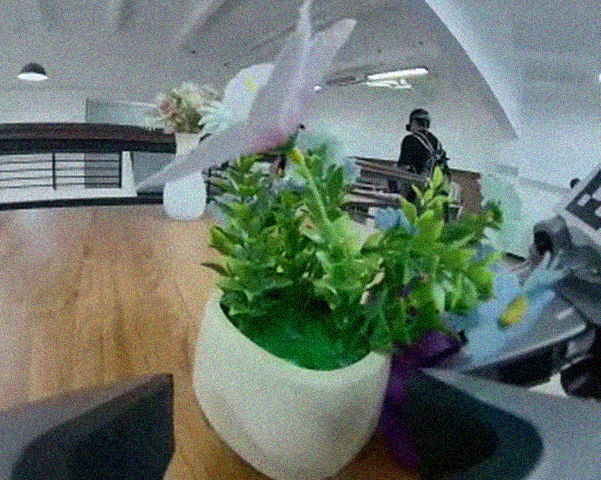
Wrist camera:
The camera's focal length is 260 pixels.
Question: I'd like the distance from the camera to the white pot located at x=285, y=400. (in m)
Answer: 0.108

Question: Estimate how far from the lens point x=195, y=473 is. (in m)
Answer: 0.111

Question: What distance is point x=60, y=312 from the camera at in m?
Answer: 0.206

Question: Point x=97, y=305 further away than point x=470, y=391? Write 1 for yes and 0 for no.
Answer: 1

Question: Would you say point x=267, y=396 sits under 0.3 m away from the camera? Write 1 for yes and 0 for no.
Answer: 1

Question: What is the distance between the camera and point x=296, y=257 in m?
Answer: 0.136

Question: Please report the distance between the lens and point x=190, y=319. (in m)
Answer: 0.252

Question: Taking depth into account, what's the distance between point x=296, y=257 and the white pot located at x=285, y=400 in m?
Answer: 0.069

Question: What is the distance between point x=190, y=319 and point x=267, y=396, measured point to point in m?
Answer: 0.173

